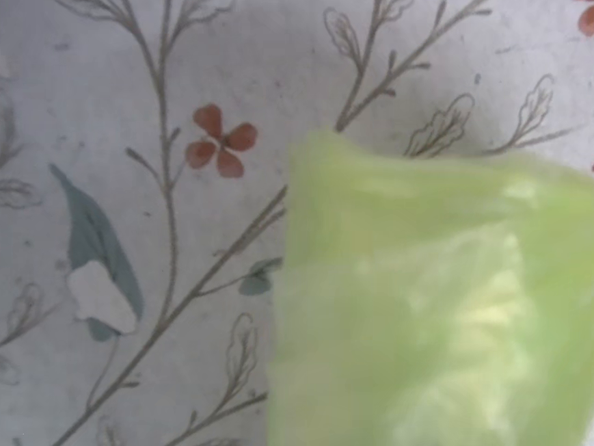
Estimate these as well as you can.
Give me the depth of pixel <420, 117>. 3.8 in
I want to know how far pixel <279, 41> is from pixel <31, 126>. 2.1 in
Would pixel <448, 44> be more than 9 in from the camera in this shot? no
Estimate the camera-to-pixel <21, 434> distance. 4.6 in
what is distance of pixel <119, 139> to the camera 4.2 in
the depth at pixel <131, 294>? 4.3 in
